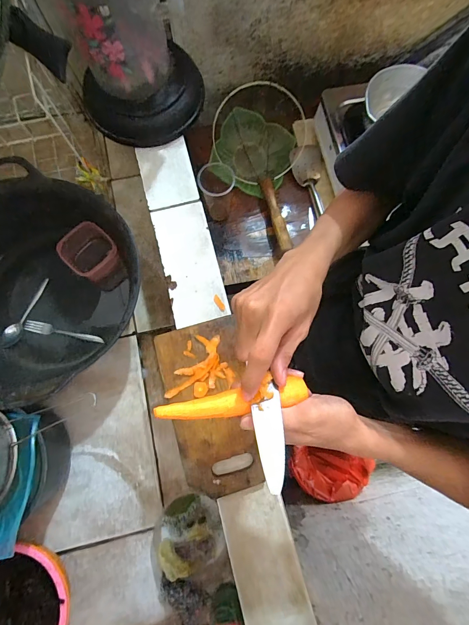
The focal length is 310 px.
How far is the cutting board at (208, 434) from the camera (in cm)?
52.3
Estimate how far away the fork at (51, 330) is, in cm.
68.7
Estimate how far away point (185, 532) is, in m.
0.56
